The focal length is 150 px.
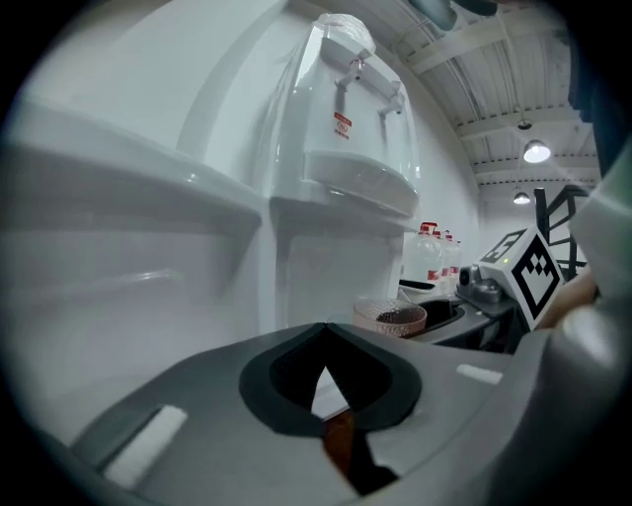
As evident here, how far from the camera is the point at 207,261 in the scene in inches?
4.15

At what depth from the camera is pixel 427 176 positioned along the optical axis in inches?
45.97

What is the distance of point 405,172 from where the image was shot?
0.267 meters

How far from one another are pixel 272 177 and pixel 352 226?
142 millimetres

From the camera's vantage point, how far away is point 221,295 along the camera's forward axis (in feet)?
0.389

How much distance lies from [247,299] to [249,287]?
1.3cm

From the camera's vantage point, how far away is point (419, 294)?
550 millimetres

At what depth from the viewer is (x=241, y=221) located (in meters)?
0.111

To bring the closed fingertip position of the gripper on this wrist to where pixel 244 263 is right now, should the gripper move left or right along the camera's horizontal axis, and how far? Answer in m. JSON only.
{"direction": "left", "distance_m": 0.075}

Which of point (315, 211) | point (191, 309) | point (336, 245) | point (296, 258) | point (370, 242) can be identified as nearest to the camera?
point (191, 309)

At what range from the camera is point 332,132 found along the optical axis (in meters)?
0.184

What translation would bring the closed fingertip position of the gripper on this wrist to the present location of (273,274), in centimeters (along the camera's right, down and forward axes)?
(-5.7, -3.0, 4.3)

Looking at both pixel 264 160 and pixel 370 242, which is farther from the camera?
pixel 370 242

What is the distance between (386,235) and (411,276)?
69.5cm

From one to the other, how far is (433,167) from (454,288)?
49.72 inches

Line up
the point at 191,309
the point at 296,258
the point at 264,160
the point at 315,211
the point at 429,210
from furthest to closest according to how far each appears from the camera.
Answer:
the point at 429,210, the point at 296,258, the point at 315,211, the point at 264,160, the point at 191,309

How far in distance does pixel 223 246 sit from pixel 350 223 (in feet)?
0.561

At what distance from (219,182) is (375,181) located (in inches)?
6.25

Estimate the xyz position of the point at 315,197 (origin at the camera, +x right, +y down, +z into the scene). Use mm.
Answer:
(-4, -55, 144)

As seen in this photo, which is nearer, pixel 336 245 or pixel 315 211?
pixel 315 211

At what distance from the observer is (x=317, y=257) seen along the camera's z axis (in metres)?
0.209

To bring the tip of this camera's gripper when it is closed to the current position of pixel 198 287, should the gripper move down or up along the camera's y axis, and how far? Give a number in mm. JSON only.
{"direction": "up", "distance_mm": 25}

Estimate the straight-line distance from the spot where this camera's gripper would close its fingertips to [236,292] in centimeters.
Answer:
8.8

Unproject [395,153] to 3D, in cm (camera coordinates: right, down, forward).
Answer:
(16.0, -20.7, 25.8)

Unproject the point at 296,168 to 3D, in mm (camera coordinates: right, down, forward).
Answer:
(-22, -84, 136)

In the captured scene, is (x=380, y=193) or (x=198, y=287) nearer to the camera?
(x=198, y=287)

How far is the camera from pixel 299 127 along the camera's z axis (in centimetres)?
13.3
